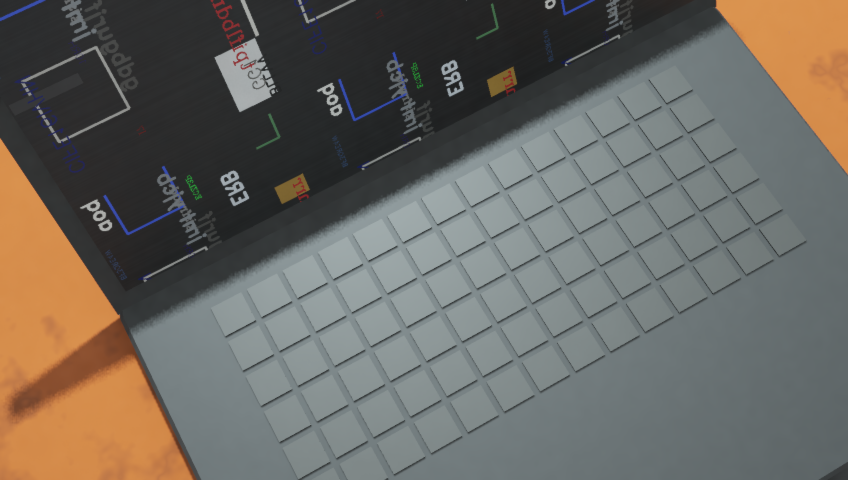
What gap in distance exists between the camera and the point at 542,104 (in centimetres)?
55.2

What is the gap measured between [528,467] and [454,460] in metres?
0.033

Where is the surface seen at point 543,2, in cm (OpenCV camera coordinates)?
(5.7, -11.4, 52.1)

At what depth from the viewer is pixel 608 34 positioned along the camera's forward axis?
0.550 meters

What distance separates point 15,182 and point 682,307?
1.109 feet

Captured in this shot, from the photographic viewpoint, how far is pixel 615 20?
0.547m

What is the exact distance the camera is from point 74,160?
46.1 centimetres

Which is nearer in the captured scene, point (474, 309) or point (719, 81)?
point (474, 309)

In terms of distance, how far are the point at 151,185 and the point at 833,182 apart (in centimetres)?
32.5

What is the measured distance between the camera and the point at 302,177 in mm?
517

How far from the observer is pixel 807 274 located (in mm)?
515

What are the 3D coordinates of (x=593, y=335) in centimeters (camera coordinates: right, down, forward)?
(7.9, 4.4, 50.6)

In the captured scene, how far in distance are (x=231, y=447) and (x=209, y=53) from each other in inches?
6.89

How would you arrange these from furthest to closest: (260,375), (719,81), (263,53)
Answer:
(719,81) → (260,375) → (263,53)

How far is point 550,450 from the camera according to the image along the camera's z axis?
1.598ft

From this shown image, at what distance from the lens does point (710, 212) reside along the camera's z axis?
0.527 m

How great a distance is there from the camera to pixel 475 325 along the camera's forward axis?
0.508 metres

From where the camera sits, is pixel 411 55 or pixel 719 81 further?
pixel 719 81

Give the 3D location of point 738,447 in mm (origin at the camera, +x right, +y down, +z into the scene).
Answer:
(140, 93, 486)

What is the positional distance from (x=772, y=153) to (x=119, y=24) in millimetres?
315

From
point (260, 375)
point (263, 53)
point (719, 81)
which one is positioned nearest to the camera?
point (263, 53)

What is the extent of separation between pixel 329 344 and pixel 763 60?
272 mm
